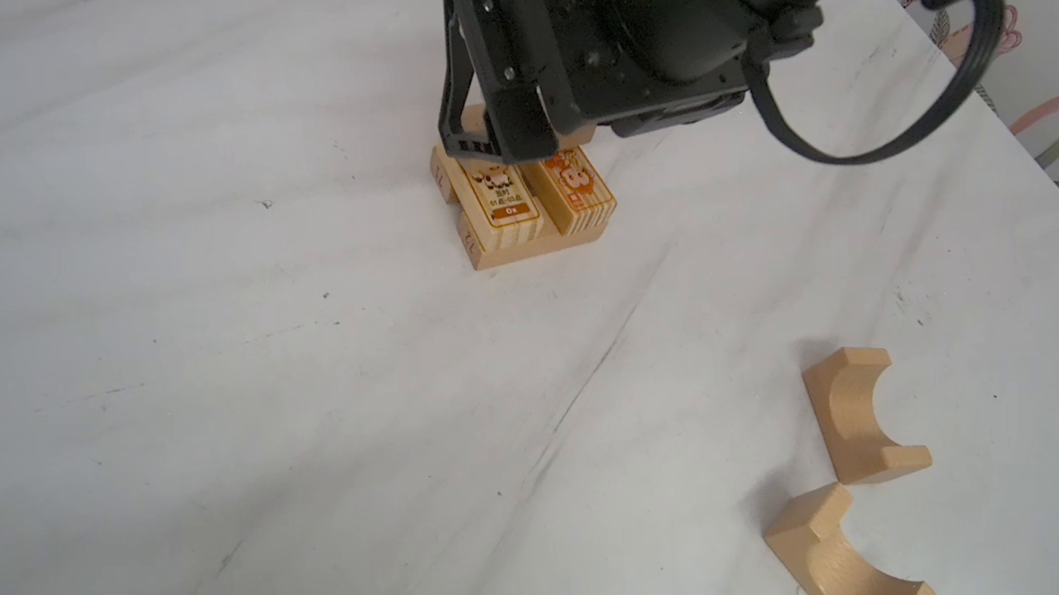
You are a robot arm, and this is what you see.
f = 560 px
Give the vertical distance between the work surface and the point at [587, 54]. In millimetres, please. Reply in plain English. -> Measured up from the work surface, the point at [587, 54] is at 122 millimeters.
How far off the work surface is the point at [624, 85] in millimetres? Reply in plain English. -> Measured up from the work surface, the point at [624, 85] is at 116 millimeters.
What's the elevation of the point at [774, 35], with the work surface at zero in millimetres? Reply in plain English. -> Measured up from the work surface, the point at [774, 35] is at 146 millimeters.
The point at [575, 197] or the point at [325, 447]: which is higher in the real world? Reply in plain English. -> Of the point at [575, 197] and the point at [325, 447], the point at [575, 197] is higher.
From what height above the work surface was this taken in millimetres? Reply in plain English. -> The lens's height over the work surface is 226 millimeters.
